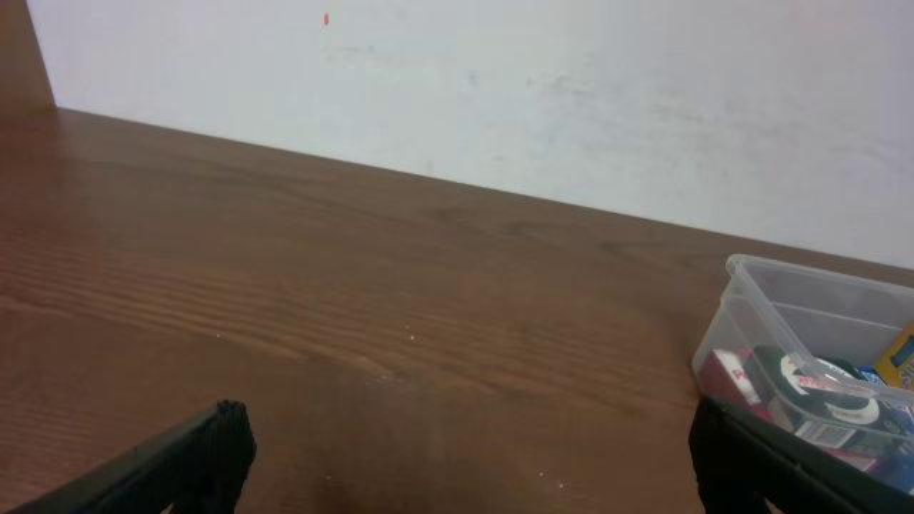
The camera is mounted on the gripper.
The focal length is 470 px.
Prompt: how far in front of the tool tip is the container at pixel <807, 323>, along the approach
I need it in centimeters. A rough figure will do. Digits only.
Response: 23

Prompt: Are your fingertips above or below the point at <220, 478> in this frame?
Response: above

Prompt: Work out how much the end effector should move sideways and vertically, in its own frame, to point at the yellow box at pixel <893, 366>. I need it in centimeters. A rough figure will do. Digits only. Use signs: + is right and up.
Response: +34, -16

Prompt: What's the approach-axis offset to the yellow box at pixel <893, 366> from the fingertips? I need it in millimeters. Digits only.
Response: 213

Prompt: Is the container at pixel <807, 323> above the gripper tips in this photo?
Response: yes

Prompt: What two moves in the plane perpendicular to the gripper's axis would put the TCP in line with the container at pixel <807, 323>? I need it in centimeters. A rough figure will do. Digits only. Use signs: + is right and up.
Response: +28, -13

